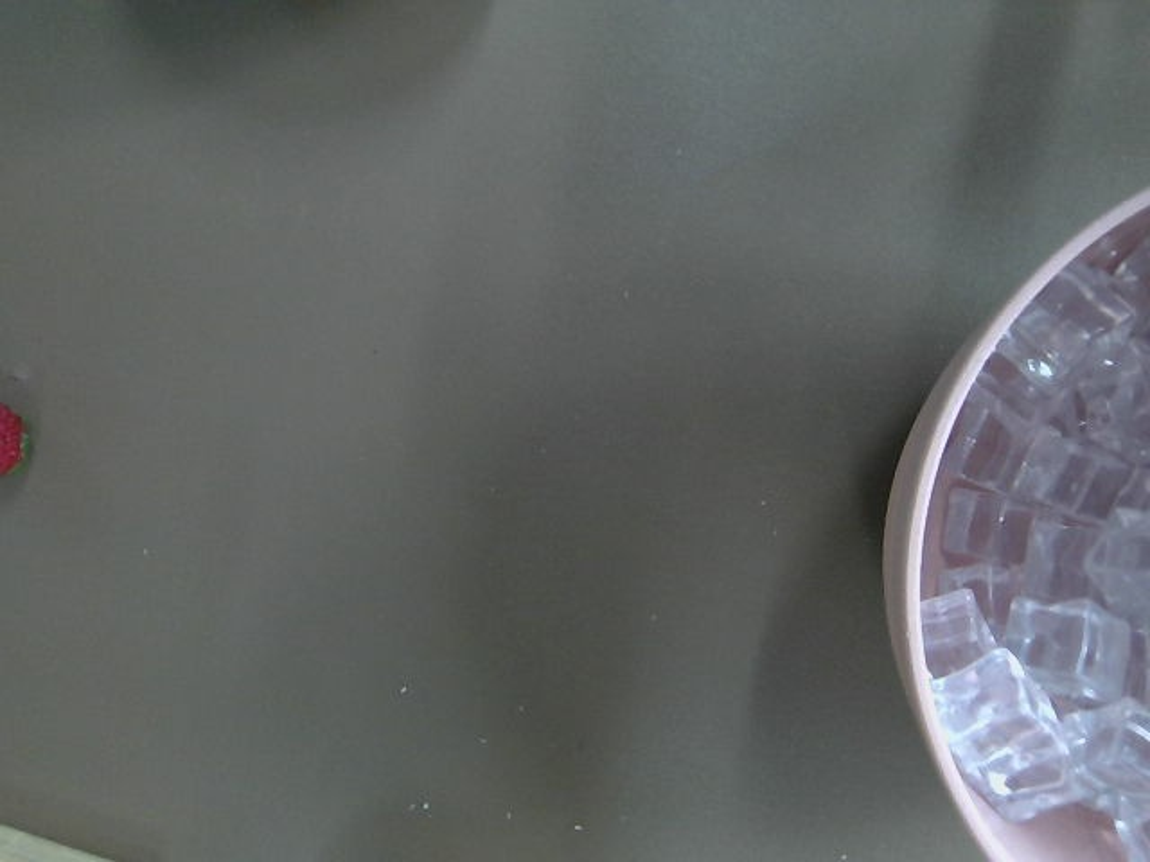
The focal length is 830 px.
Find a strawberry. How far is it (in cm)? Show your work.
Location: (13, 439)
Opposite edges: (14, 413), (14, 469)
Span in pixels = 469 - 413 = 56 px
Actual span ≈ 1.9 cm
Depth = focal length * actual span / span in pixels = 830 * 1.9 / 56 = 28.2 cm
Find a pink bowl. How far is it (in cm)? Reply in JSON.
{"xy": [1064, 835], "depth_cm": 22.7}
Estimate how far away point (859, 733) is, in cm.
27.3
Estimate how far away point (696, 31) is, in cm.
28.0
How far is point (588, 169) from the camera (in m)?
0.281
